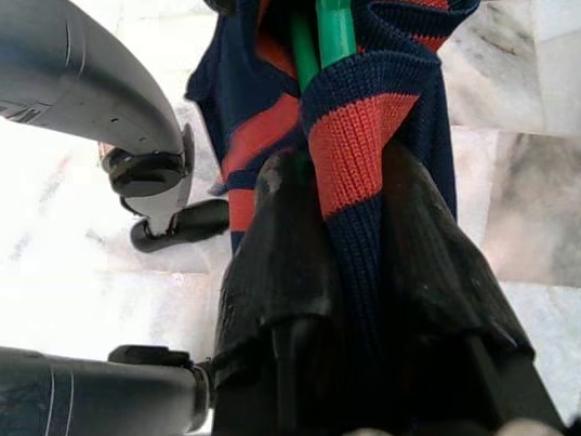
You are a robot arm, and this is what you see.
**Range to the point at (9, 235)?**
Its depth is about 81.1 cm.

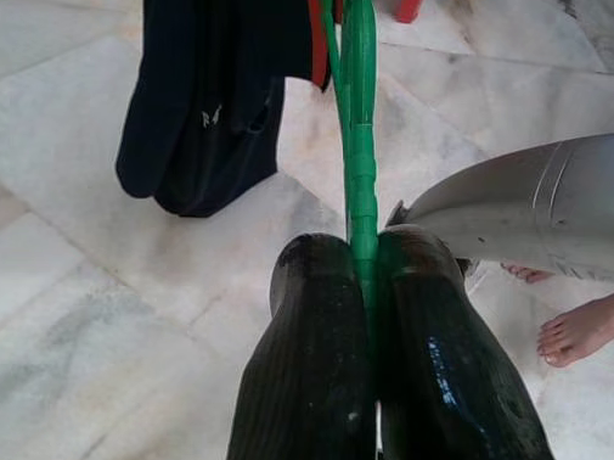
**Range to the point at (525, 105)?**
Its depth is about 107.9 cm.

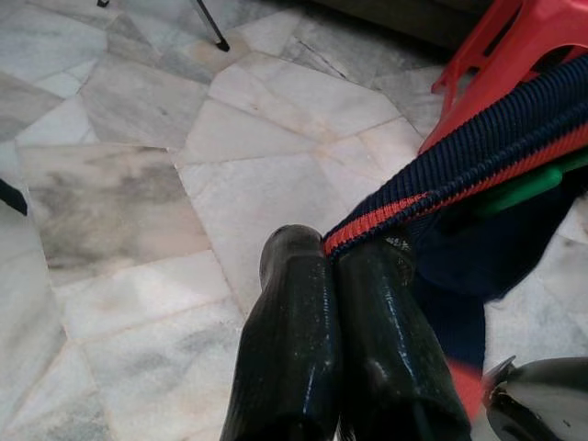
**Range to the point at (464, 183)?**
Its depth is about 7.0 cm.

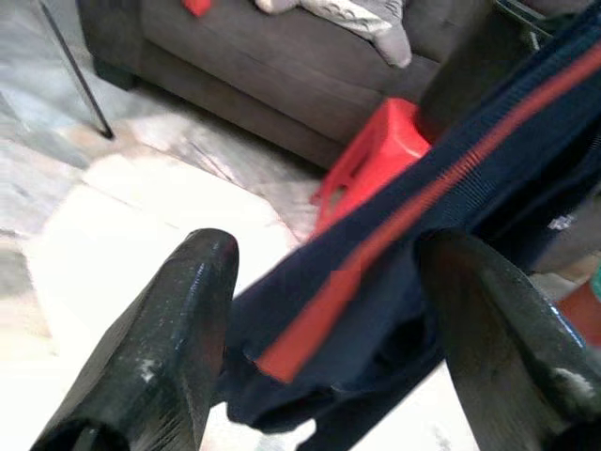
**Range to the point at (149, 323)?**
Its depth is about 6.0 cm.

